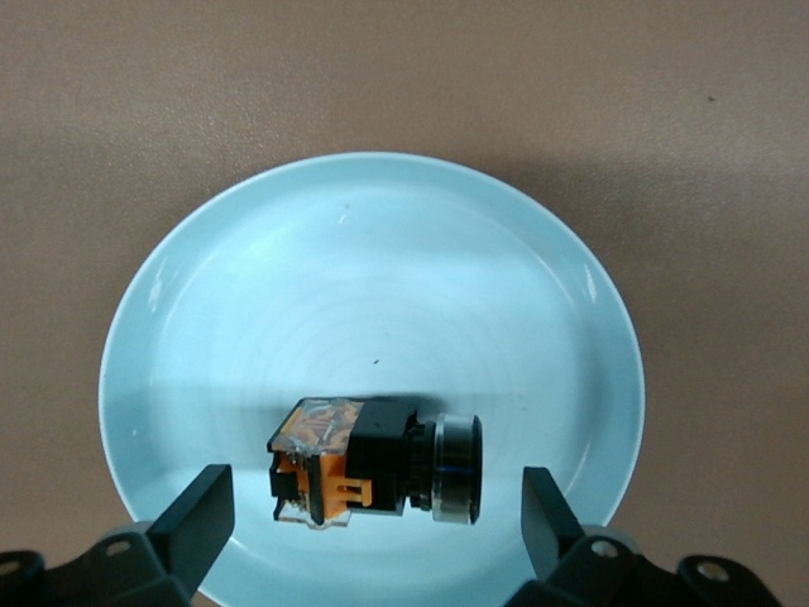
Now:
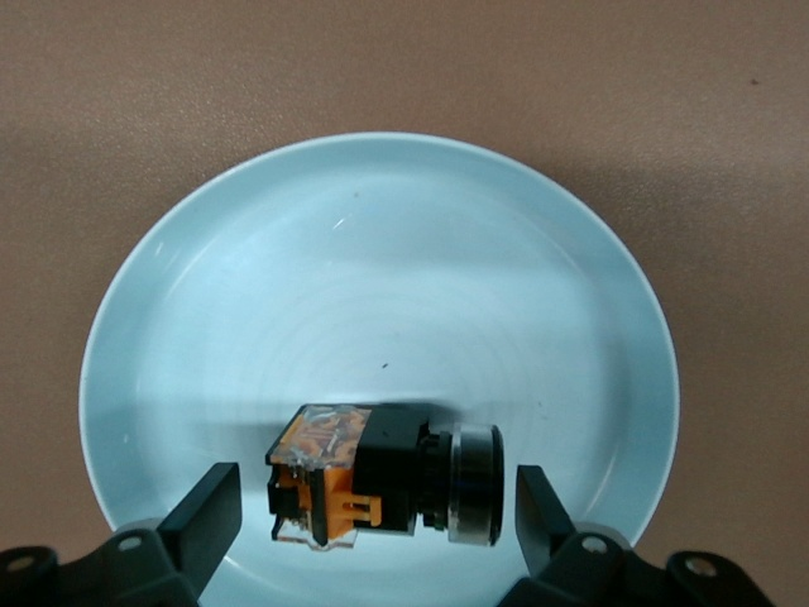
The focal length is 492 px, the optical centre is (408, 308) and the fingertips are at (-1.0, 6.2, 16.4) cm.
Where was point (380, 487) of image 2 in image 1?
[370, 471]
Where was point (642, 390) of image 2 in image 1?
[612, 384]
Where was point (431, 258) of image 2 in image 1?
[417, 263]
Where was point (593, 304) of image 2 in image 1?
[566, 305]
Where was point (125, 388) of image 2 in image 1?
[140, 385]
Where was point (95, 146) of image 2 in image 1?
[109, 164]
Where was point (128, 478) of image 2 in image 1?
[141, 468]
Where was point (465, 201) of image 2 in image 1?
[447, 212]
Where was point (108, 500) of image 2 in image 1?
[124, 486]
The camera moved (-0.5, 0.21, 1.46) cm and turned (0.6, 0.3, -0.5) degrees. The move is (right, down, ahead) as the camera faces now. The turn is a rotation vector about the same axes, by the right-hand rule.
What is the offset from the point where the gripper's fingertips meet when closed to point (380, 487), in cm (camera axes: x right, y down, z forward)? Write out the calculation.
Same point in image 1: (370, 471)
Lens distortion: small
Without the rotation = (370, 471) rotated by (-0.6, -0.3, 0.5) degrees = (366, 476)
Parallax in x = 366 - 380 = -14 px
Pixels from centre = 366 - 408 = -42 px
Depth = (focal length * move right - pixels from centre * move ahead) / parallax = (492 * (-0.5) - (-42) * 1.46) / (-14) = (-246 - (-61.32)) / (-14) = -184.68 / (-14) = 13.2 cm
Right of the camera = (x - centre x) * depth / focal length = (380 - 408) * 13.2 / 492 = -0.8 cm
Down from the camera = (y - centre y) * depth / focal length = (487 - 308) * 13.2 / 492 = 4.8 cm
From the fingertips = (right, down, depth) - fingertips = (-0.8, 4.8, 13.2) - (-1.0, 6.2, 16.4) = (0.2, -1.4, -3.2) cm
Is that point where the fingertips would close? maybe
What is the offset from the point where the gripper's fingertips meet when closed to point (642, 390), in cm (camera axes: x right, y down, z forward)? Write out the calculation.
Same point in image 1: (612, 384)
Lens distortion: small
Without the rotation = (612, 384) rotated by (-0.6, -0.3, 0.5) degrees = (609, 391)
Parallax in x = 609 - 642 = -33 px
Pixels from centre = 609 - 408 = 201 px
Depth = (focal length * move right - pixels from centre * move ahead) / parallax = (492 * (-0.5) - 201 * 1.46) / (-33) = (-246 - 293.46) / (-33) = -539.46 / (-33) = 16.3 cm
Right of the camera = (x - centre x) * depth / focal length = (642 - 408) * 16.3 / 492 = 7.8 cm
Down from the camera = (y - centre y) * depth / focal length = (390 - 308) * 16.3 / 492 = 2.7 cm
From the fingertips = (right, down, depth) - fingertips = (7.8, 2.7, 16.3) - (-1.0, 6.2, 16.4) = (8.8, -3.5, -0.1) cm
Is that point where the fingertips would close? no
